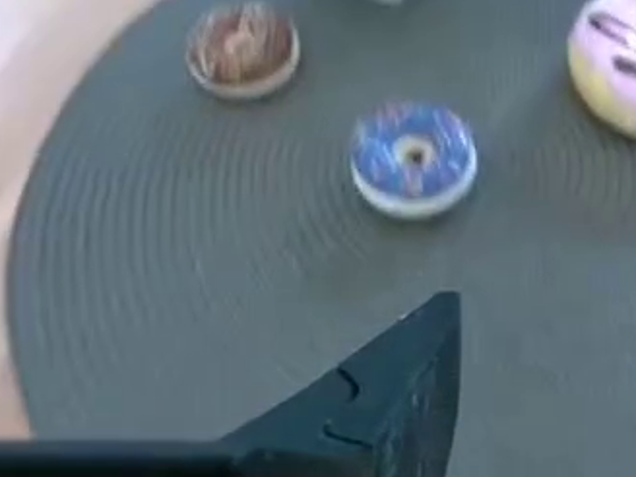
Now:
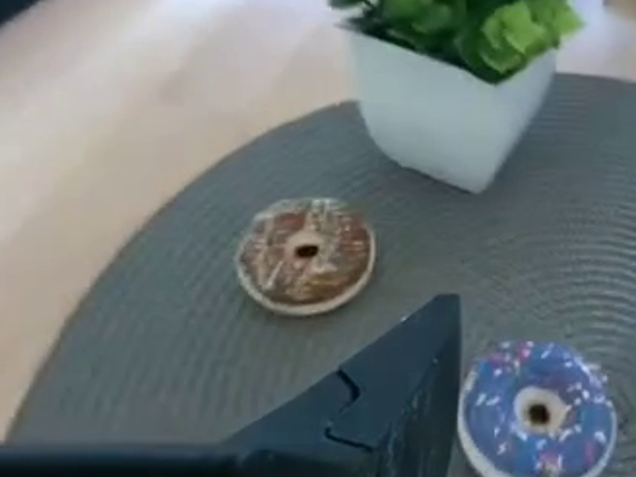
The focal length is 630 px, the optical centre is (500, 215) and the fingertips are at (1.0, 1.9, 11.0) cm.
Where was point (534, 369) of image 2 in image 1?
[411, 121]
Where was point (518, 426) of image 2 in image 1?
[398, 160]
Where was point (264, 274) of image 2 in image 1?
[206, 62]
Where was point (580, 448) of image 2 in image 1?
[449, 173]
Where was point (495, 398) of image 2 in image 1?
[380, 144]
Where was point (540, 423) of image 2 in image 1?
[417, 162]
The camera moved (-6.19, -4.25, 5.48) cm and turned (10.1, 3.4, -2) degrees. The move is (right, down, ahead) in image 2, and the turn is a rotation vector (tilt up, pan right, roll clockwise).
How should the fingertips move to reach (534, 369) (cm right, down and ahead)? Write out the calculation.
Same point in image 1: (411, 121)
Lens distortion: small
Corrected for the turn = (411, 121) rotated by (-10.1, -3.4, 2) degrees = (375, 229)
Disparity in x = 375 - 534 = -159 px
Pixels from centre = 375 - 500 = -125 px
Depth = (focal length × move right - pixels from centre × move ahead) / disparity = (630 × (-6.19) - (-125) × 5.48) / (-159) = (-3899.7 - (-685)) / (-159) = -3214.7 / (-159) = 20.2 cm
Right of the camera = (x - centre x) × depth / focal length = (534 - 500) × 20.2 / 630 = 1.1 cm
Down from the camera = (y - centre y) × depth / focal length = (369 - 215) × 20.2 / 630 = 4.9 cm
Offset = (right, down, depth) - fingertips = (1.1, 4.9, 20.2) - (1.0, 1.9, 11.0) = (0.1, 3.0, 9.2) cm
Between the fingers? no
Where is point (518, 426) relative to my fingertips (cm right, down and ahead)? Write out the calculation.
Same point in image 1: (398, 160)
Lens distortion: small
Corrected for the turn = (398, 160) rotated by (-10.1, -3.4, 2) degrees = (359, 267)
Disparity in x = 359 - 518 = -159 px
Pixels from centre = 359 - 500 = -141 px
Depth = (focal length × move right - pixels from centre × move ahead) / disparity = (630 × (-6.19) - (-141) × 5.48) / (-159) = (-3899.7 - (-772.68)) / (-159) = -3127.02 / (-159) = 19.7 cm
Right of the camera = (x - centre x) × depth / focal length = (518 - 500) × 19.7 / 630 = 0.6 cm
Down from the camera = (y - centre y) × depth / focal length = (426 - 215) × 19.7 / 630 = 6.6 cm
Offset = (right, down, depth) - fingertips = (0.6, 6.6, 19.7) - (1.0, 1.9, 11.0) = (-0.4, 4.7, 8.7) cm
Between the fingers? no
